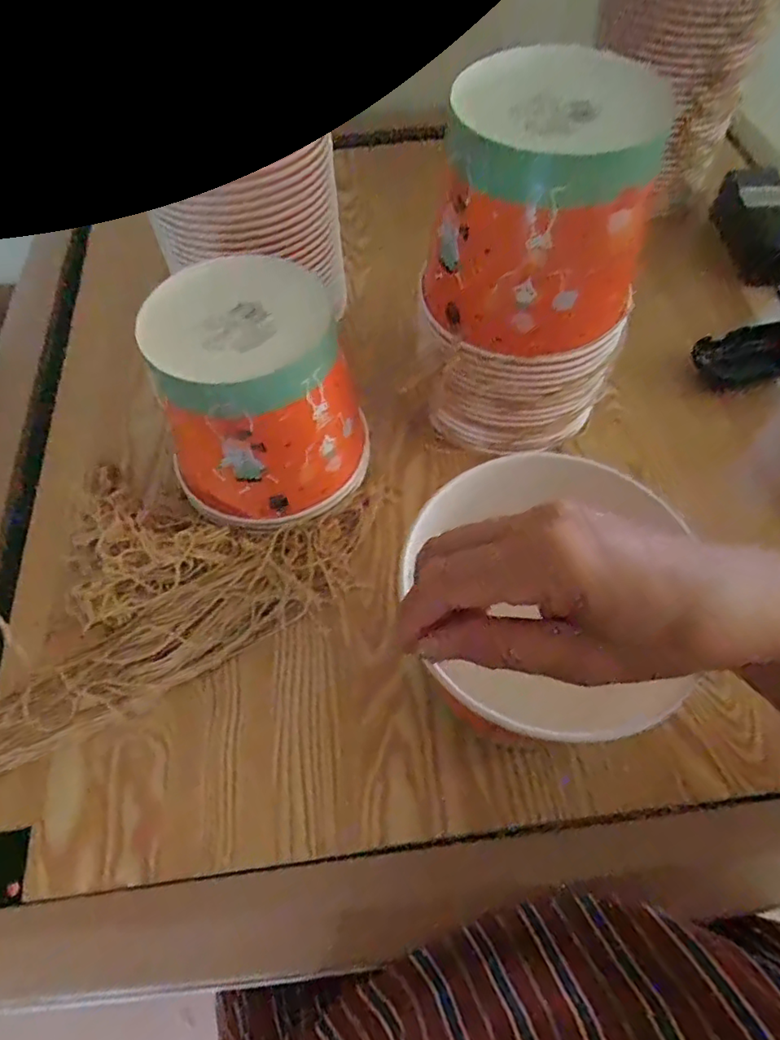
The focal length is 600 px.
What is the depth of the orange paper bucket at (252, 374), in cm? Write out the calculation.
Edges: (216, 257), (291, 522)
Physical size ~ 20.7 cm
Size in the image = sqrt((291 - 216)**2 + (522 - 257)**2) = 275 px
Depth = focal length * physical size / size in the image = 600 * 20.7 / 275 = 45.2 cm
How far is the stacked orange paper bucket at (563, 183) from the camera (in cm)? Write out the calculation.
Edges: (547, 45), (547, 356)
Physical size ~ 21.1 cm
Size in the image = 356 - 45 = 311 px
Depth = focal length * physical size / size in the image = 600 * 21.1 / 311 = 40.7 cm
